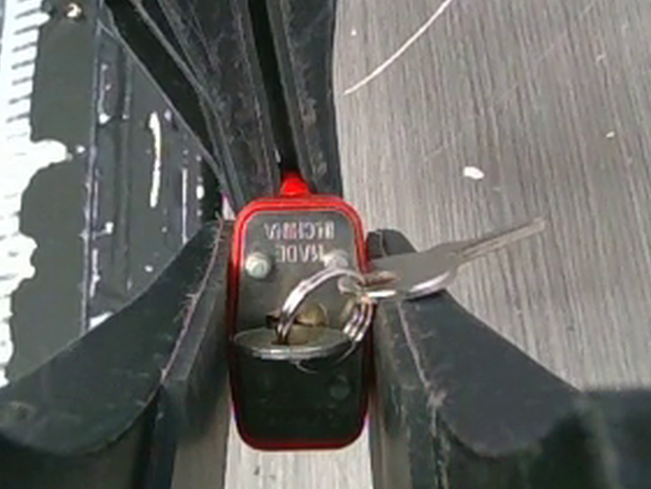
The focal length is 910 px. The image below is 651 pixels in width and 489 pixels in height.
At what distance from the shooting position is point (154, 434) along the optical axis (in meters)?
0.075

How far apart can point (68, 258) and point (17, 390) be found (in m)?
0.371

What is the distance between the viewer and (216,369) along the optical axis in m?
0.114

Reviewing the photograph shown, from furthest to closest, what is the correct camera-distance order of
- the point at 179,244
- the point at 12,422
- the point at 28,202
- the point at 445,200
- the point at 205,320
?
the point at 28,202 > the point at 179,244 > the point at 445,200 > the point at 205,320 > the point at 12,422

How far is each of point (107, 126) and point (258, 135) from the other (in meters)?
0.296

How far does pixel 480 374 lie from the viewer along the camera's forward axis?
0.089 metres

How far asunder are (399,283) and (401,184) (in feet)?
0.901

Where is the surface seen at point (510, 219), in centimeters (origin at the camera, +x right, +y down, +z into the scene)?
(7.4, -1.1, 36.6)

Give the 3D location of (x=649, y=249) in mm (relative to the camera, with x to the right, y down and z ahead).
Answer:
(121, 1, 343)

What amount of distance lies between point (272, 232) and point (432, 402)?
50 millimetres

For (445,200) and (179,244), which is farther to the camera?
(179,244)

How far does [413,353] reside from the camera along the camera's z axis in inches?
3.71

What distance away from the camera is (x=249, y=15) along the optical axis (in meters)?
0.171

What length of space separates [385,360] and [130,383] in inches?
1.20

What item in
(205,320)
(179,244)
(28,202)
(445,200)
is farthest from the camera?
(28,202)

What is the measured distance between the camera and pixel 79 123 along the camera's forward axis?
0.462 m

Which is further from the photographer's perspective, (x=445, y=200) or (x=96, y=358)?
(x=445, y=200)

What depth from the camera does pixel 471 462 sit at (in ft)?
0.180

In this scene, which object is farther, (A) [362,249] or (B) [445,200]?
(B) [445,200]

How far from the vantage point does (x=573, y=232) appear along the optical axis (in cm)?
35.6

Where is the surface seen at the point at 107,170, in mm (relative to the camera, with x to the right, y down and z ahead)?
(-108, -37, 448)

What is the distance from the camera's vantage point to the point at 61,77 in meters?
0.475

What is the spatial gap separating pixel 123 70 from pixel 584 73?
0.231m
